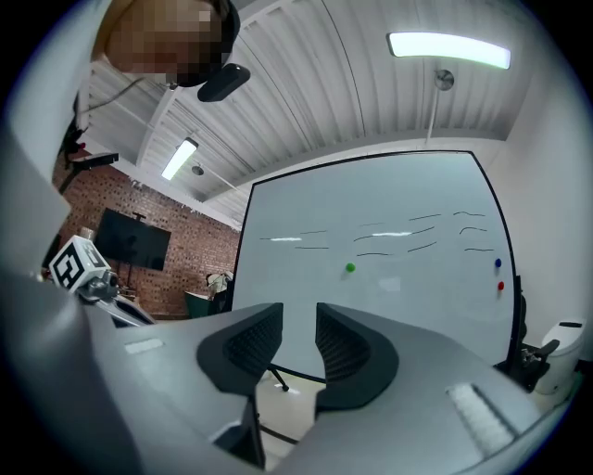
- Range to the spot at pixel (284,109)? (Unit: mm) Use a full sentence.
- The spot at pixel (284,109) sits 1107 mm from the camera.
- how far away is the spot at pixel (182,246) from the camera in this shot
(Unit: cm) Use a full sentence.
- In camera coordinates, the spot at pixel (182,246) has a depth of 239.0 cm.
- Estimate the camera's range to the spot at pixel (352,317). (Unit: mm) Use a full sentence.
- Seen from the camera, the spot at pixel (352,317) lies at a depth of 77 mm.
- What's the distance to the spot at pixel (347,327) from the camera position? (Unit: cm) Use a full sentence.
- Looking through the camera, the spot at pixel (347,327) is about 6.7 cm away.
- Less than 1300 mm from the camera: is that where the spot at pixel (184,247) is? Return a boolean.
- False
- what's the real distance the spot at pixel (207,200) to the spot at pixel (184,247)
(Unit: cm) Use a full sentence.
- The 3D distance between the spot at pixel (207,200) and the spot at pixel (184,247) comes to 108.7 cm.
